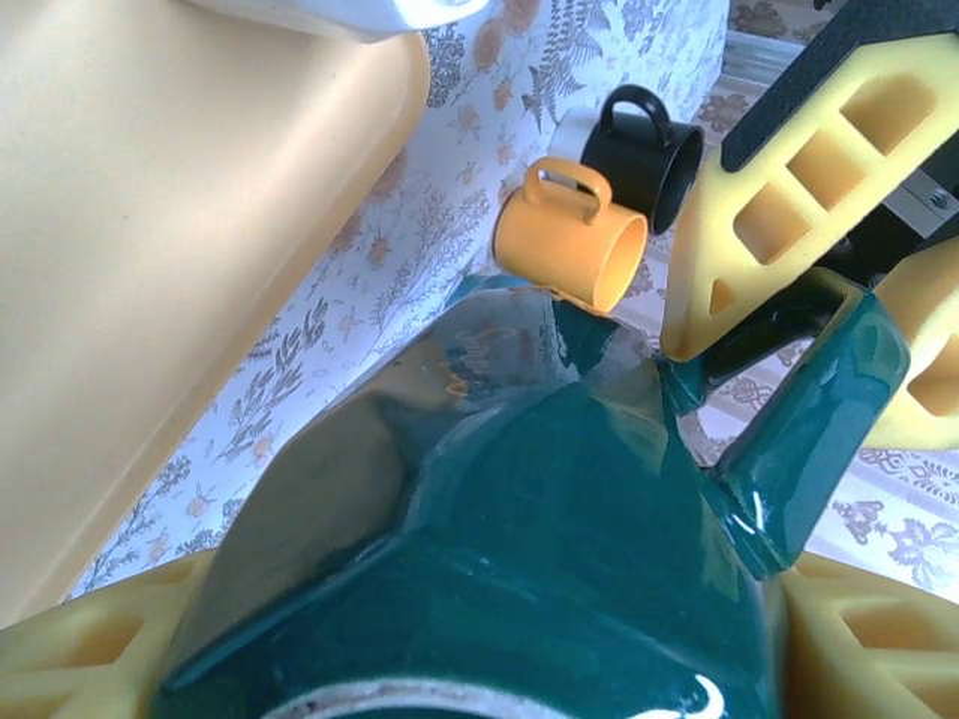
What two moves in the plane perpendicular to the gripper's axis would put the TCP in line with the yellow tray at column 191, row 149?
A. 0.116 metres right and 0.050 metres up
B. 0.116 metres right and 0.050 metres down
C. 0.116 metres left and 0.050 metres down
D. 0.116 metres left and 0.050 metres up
D

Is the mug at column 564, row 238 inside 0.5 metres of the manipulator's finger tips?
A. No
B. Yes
B

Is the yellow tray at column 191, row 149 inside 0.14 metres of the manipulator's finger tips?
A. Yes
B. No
B

